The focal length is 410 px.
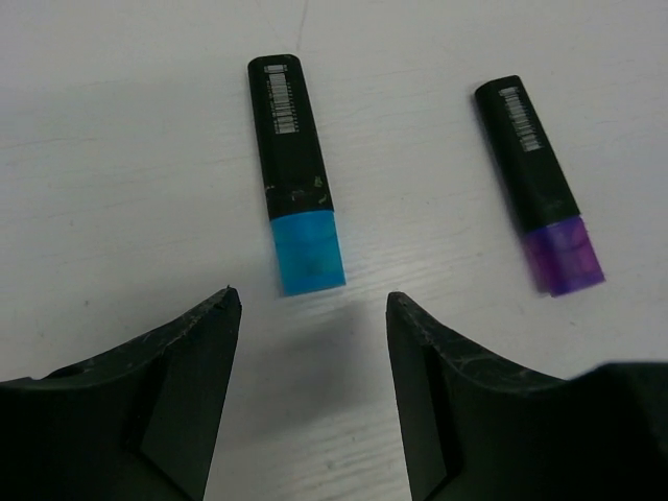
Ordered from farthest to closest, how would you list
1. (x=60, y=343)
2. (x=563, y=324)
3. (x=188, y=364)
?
1. (x=563, y=324)
2. (x=60, y=343)
3. (x=188, y=364)

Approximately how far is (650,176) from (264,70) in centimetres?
20.0

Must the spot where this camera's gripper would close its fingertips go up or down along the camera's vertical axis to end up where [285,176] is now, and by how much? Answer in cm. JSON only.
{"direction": "up", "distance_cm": 4.9}

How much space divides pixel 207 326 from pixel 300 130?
0.097 m

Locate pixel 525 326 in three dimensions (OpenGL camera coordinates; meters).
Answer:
(0.093, -0.033, -0.189)

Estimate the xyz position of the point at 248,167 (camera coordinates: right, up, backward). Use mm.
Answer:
(-34, 39, -182)

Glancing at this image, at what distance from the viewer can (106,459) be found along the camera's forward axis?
6.5 cm

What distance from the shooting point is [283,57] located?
180 mm

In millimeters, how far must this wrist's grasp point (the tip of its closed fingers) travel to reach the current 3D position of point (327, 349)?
37

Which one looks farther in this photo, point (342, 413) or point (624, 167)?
point (624, 167)

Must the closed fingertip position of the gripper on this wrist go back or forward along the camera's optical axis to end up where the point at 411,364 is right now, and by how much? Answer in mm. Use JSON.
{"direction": "back", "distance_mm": 46}

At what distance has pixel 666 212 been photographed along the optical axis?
207 mm

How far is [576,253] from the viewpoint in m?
0.182

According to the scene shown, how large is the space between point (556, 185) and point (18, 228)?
23.3 cm

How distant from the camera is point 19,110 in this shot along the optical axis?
0.173m

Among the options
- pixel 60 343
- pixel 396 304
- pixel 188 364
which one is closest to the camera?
pixel 188 364

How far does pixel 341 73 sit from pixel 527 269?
0.128 meters

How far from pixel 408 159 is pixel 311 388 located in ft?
0.370

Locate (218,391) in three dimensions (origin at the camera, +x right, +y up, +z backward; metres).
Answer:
(-0.033, -0.042, -0.125)

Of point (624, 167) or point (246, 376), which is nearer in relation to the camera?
point (246, 376)

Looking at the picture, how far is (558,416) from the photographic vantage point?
0.044m

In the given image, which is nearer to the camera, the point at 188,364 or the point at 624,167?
the point at 188,364

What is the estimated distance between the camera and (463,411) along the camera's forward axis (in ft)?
0.212

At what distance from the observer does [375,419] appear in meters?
0.175

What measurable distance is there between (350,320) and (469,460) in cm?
11.5

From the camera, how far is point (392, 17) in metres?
0.202

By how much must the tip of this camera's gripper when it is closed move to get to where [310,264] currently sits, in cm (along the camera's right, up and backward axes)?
(-0.1, 1.3, -1.9)
